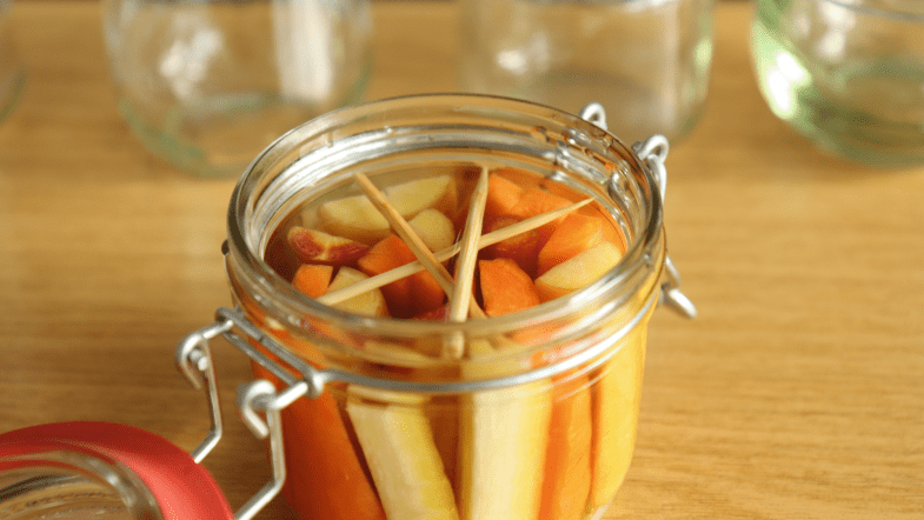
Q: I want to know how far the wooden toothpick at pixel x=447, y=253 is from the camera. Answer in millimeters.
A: 288 mm
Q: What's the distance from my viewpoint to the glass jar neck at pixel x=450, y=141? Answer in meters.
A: 0.321 m
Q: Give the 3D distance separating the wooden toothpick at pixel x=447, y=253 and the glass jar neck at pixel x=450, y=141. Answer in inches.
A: 1.7 in
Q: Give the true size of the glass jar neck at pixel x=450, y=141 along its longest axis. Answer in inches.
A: 3.8 in
